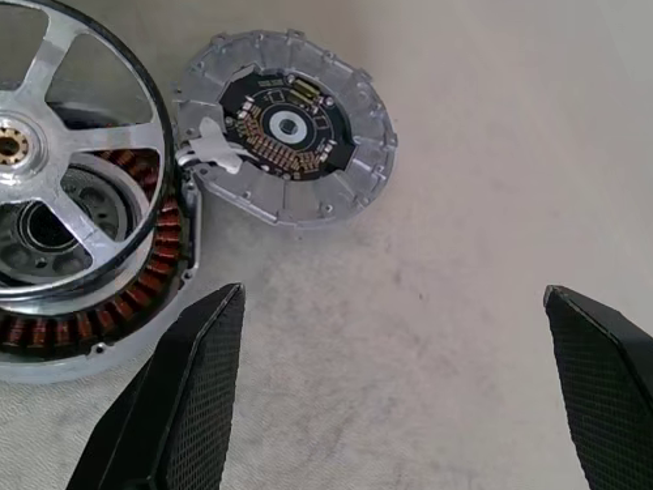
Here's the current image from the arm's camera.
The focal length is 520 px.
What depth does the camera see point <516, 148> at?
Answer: Roughly 0.300 m.
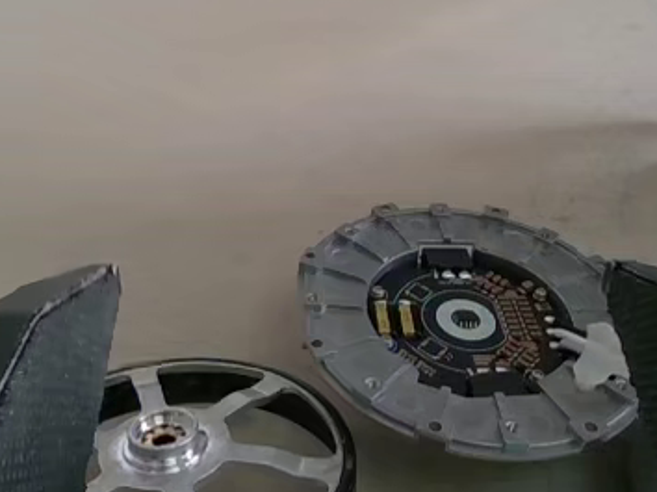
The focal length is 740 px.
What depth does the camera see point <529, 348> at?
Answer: Roughly 0.190 m.
